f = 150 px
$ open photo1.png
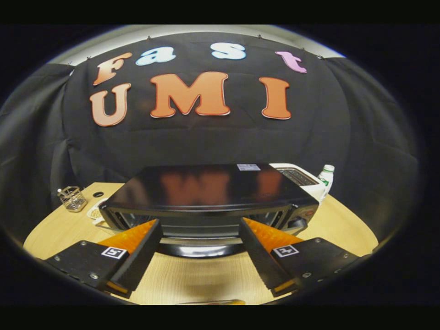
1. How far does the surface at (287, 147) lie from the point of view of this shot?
Approx. 77.3 cm
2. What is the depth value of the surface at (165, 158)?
Approx. 78.7 cm
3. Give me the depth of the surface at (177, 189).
Approx. 25.7 cm
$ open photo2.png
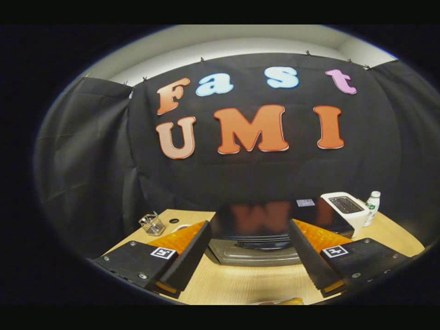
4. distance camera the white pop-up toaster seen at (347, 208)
Approx. 33.5 cm
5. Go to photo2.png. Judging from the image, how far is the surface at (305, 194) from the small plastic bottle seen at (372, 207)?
Approx. 45.9 cm
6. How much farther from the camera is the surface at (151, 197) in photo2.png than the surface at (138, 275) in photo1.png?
109.1 cm
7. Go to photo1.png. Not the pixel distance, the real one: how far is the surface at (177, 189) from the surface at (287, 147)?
Approx. 70.9 cm
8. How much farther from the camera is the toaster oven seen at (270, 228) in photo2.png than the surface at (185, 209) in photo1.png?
12.1 cm
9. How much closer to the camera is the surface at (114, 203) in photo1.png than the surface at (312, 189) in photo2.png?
53.5 cm
